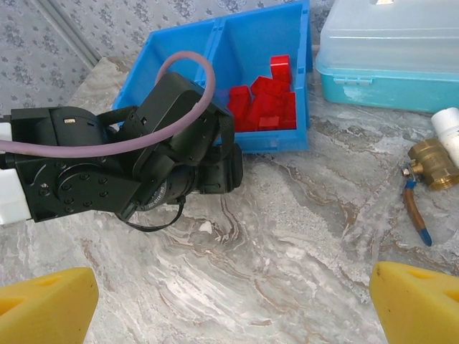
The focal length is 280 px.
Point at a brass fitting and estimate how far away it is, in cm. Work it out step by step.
Location: (431, 163)
Endpoints: (417, 143), (448, 188)
Size in the image = sqrt((448 - 417)^2 + (188 - 143)^2) = 55 px
True size: about 6.4 cm
Distance = focal length * true size / size in the image = 280 * 6.4 / 55 = 32.6 cm
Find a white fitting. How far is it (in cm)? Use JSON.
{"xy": [445, 121], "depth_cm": 34.9}
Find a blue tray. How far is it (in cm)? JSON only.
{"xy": [239, 42], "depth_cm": 51.3}
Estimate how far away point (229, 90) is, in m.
0.498
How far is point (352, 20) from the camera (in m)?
0.367
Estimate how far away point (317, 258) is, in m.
0.345
